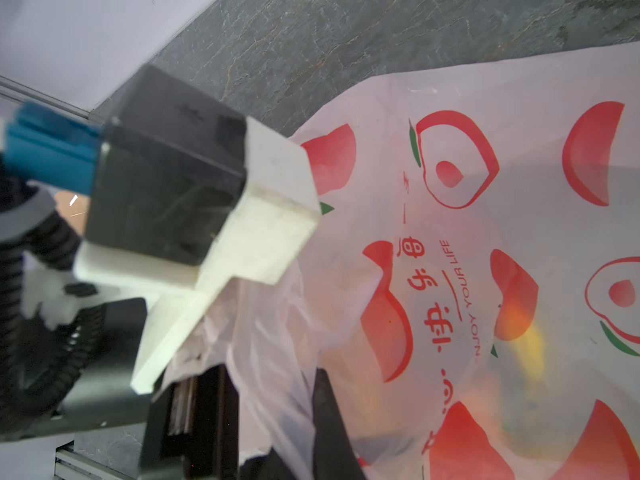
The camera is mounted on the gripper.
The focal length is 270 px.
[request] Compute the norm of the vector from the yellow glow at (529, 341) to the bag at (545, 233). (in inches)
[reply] about 2.9 in
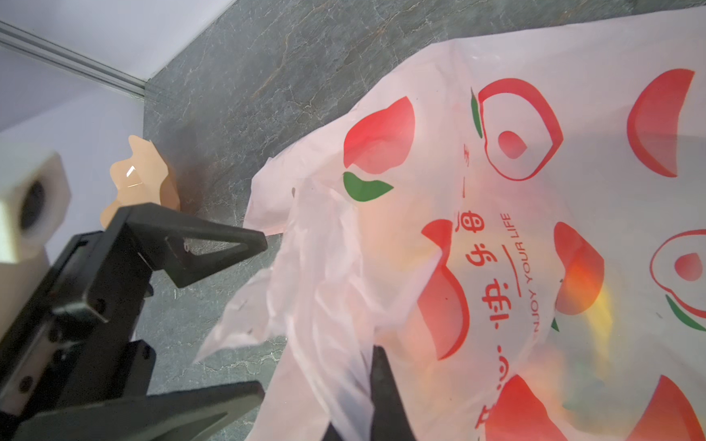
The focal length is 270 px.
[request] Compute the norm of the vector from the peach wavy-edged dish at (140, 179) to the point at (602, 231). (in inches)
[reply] about 28.1 in
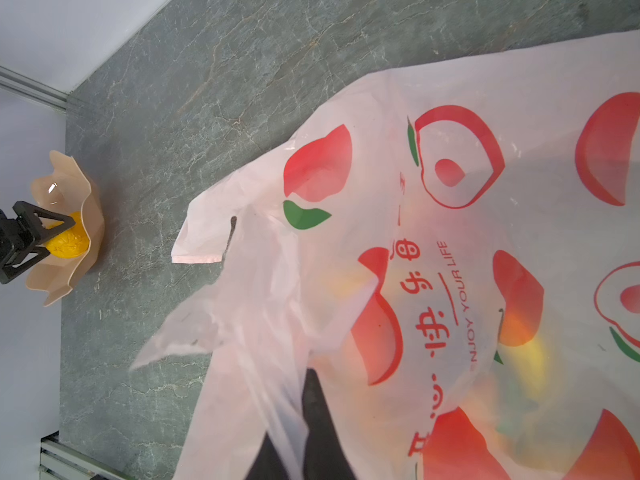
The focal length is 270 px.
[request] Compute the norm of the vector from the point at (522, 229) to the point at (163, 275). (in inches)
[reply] about 16.3 in
